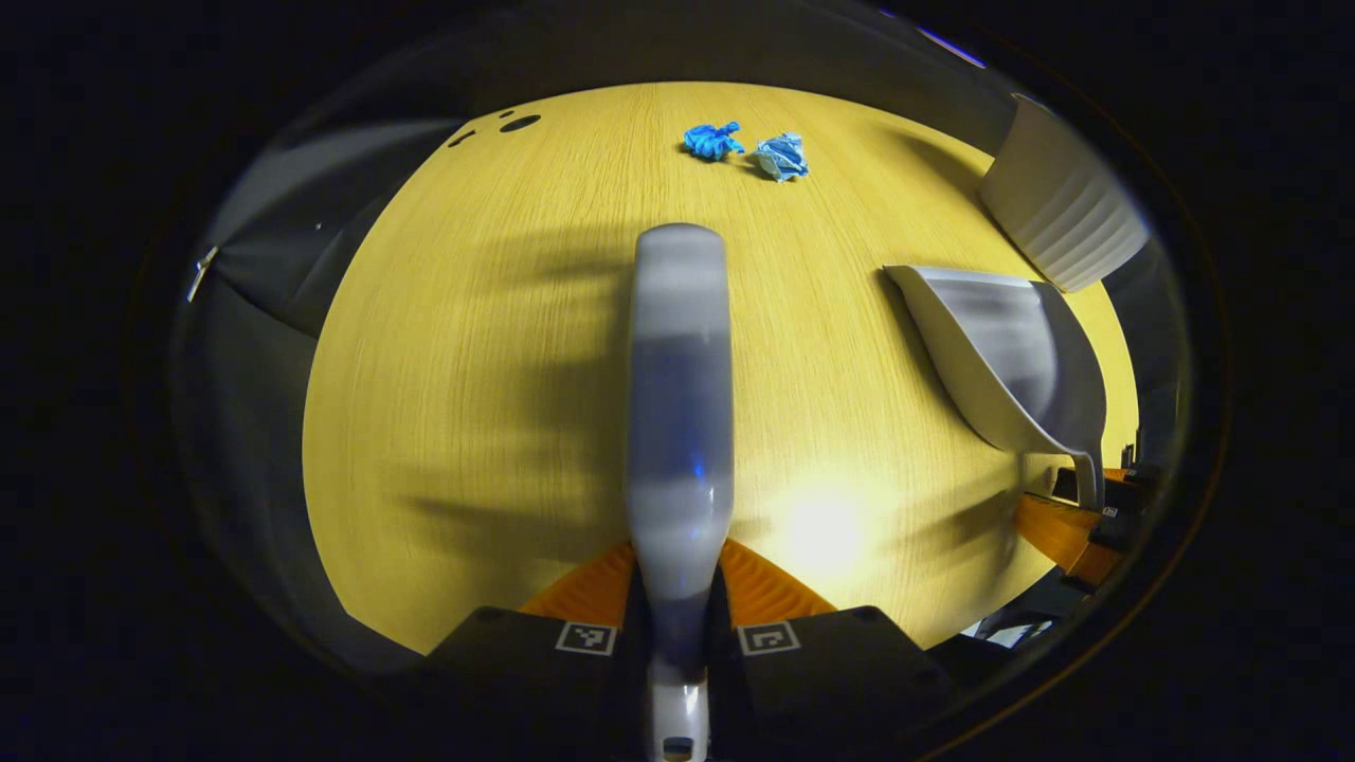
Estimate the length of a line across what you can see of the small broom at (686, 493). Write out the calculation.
Physical span ≈ 3.4 cm
Endpoints: (626, 493), (733, 493)
Span in pixels = 733 - 626 = 107 px
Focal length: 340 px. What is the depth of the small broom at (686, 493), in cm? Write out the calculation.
Distance = focal length · physical span / span in pixels = 340 · 3.4 / 107 = 10.8 cm
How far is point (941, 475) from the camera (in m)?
0.146
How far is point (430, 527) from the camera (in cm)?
13.9
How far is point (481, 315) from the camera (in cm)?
17.6
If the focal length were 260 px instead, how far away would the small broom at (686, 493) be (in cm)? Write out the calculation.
Distance = focal length · physical span / span in pixels = 260 · 3.4 / 107 = 8.3 cm
